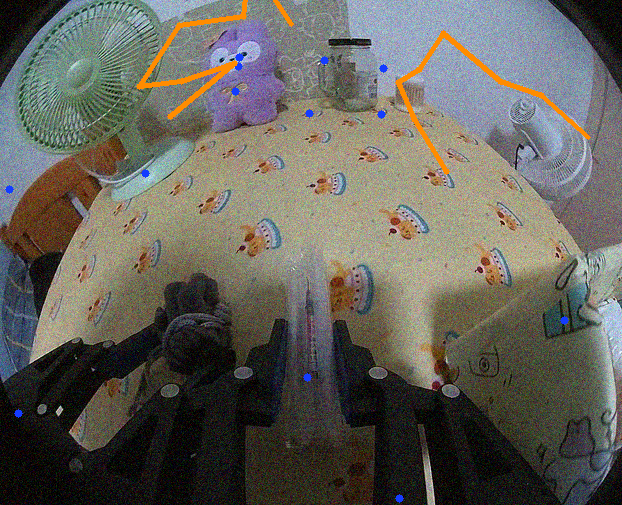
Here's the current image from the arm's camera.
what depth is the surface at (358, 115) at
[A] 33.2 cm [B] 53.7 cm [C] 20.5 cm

A

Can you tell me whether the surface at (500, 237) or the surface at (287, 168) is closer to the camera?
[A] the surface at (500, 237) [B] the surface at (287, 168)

A

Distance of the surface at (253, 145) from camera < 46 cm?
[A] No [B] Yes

B

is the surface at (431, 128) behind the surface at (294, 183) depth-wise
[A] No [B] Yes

B

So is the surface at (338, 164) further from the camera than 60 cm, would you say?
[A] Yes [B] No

B

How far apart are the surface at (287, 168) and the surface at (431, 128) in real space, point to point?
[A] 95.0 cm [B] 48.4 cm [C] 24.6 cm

C

